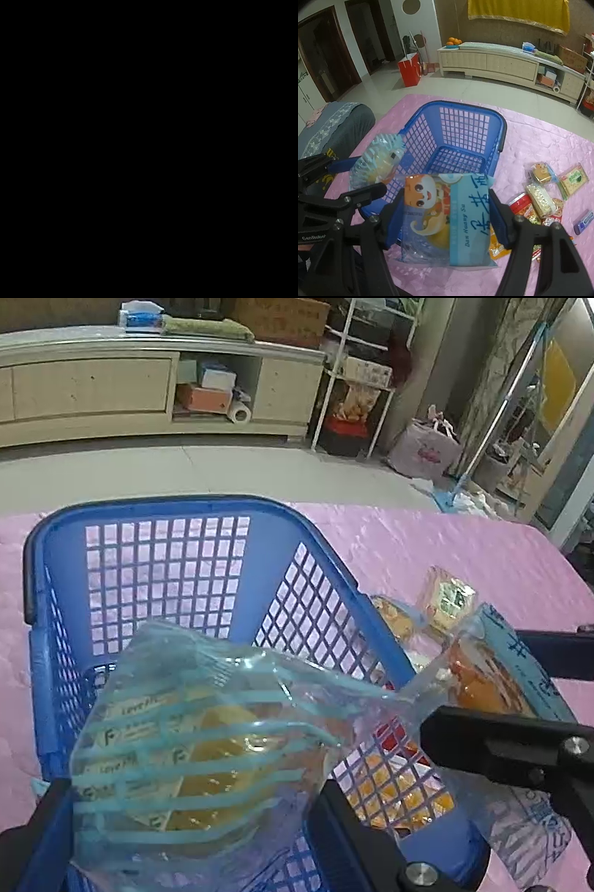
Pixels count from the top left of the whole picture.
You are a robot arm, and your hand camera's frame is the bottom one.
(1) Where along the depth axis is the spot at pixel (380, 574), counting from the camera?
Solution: Approx. 52.0 cm
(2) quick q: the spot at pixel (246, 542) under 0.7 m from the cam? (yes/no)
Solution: Yes
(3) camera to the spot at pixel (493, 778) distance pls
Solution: Approx. 10.4 cm
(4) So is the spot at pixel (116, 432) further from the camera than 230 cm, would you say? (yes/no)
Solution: No
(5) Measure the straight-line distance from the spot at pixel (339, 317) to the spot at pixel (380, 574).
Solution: Approx. 150.8 cm
